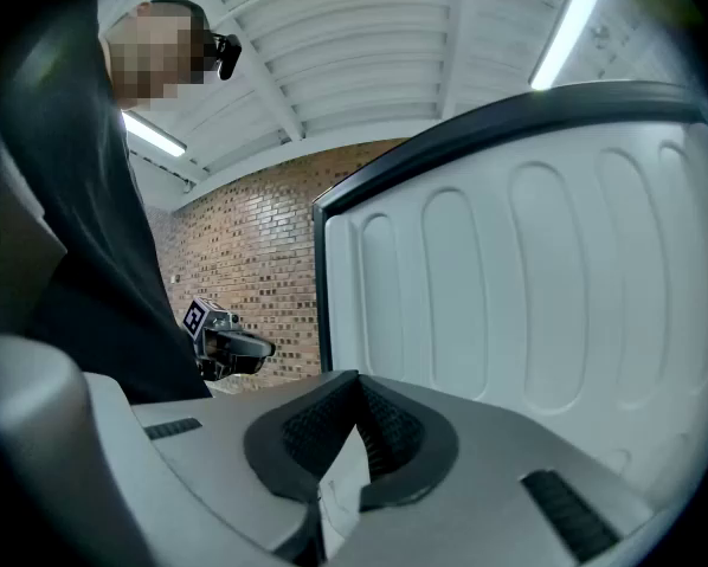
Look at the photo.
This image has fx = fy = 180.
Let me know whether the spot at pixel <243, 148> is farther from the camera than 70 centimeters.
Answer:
yes
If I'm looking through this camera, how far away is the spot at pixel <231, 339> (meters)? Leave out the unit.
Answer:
0.284
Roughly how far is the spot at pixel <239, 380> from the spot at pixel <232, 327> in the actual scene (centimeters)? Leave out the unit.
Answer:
179.4
